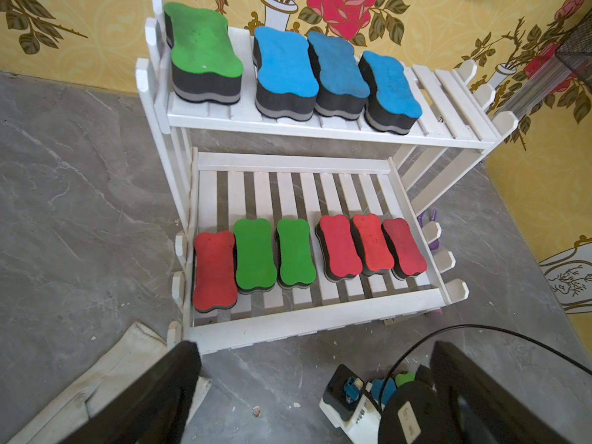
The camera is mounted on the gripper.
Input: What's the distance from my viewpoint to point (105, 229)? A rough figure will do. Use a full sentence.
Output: From the viewpoint of this photo, point (105, 229) is 38 centimeters away.
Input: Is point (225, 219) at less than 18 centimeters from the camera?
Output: No.
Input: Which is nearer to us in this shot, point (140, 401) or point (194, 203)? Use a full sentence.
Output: Comparing how far point (140, 401) and point (194, 203) are from the camera, the nearer is point (140, 401).
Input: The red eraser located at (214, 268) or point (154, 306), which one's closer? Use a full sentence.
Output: Between the red eraser located at (214, 268) and point (154, 306), the nearer to the camera turns out to be the red eraser located at (214, 268).
